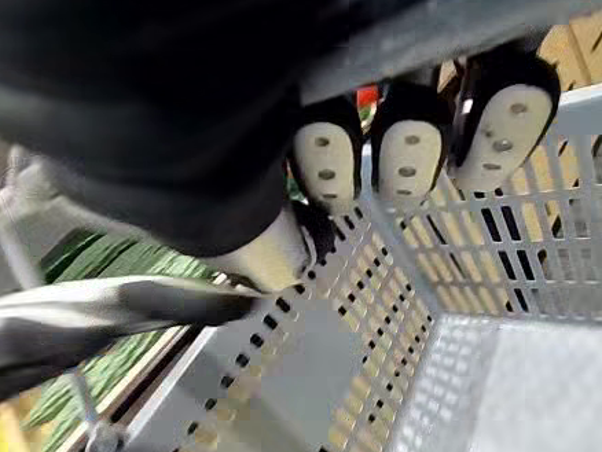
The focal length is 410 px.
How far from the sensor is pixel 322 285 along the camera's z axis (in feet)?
0.87

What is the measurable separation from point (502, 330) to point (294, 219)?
297 millimetres

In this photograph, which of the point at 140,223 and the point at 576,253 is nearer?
the point at 140,223

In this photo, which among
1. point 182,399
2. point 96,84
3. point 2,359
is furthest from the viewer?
point 182,399

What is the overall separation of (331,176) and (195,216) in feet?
0.12

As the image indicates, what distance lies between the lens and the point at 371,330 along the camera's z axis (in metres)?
0.30

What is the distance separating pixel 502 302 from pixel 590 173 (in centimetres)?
13.1

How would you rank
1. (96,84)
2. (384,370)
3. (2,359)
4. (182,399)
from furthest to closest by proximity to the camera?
1. (384,370)
2. (182,399)
3. (2,359)
4. (96,84)

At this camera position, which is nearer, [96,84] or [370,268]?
[96,84]

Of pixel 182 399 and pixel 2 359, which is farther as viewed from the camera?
pixel 182 399

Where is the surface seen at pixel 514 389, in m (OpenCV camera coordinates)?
(0.160, 0.123, 0.293)

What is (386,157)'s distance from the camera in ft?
0.31

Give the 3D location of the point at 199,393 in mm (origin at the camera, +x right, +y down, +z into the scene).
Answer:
(-49, 83, 207)

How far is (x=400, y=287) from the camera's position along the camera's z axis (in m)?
0.34

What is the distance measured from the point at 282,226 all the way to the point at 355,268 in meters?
0.21

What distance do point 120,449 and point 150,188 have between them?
6.86 inches

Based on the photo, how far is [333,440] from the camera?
0.900 feet

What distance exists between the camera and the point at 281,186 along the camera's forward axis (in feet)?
0.26

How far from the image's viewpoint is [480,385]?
1.019 ft

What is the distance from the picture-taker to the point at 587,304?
27.5cm

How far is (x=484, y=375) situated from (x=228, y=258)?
0.30m

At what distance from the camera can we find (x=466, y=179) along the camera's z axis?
0.10m

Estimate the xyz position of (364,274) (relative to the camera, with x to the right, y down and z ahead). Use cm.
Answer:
(4.8, 3.6, 30.3)
